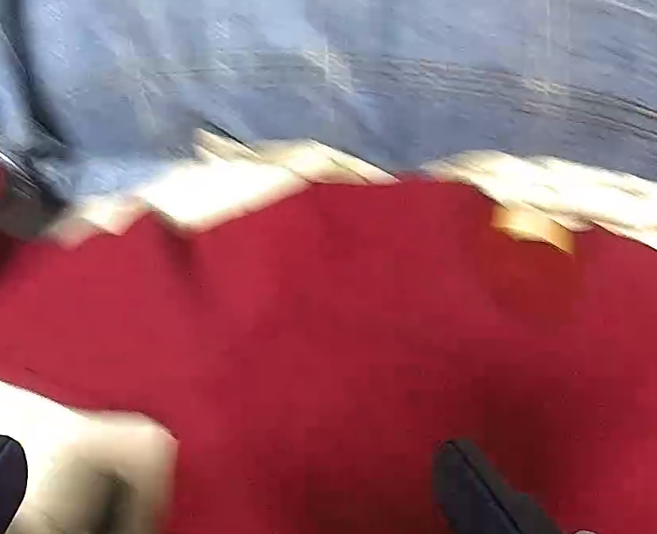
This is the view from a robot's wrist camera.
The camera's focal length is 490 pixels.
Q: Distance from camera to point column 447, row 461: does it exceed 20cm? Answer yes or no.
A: No.
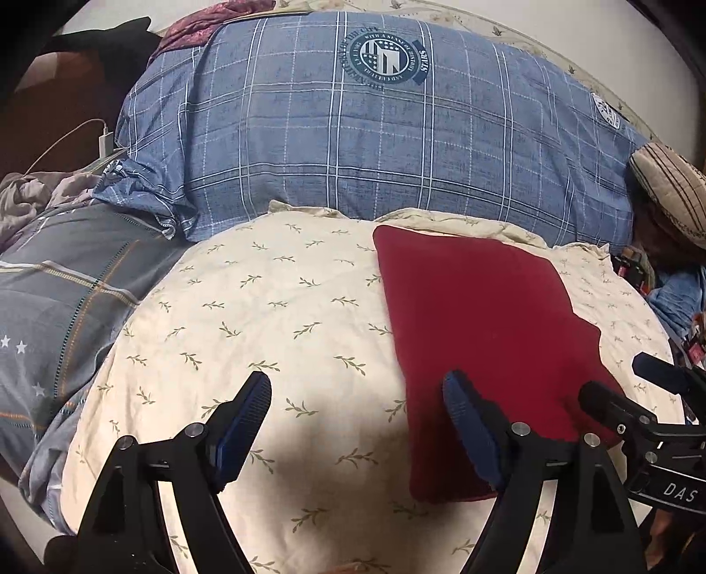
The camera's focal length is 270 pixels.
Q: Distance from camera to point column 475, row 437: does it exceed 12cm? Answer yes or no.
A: No.
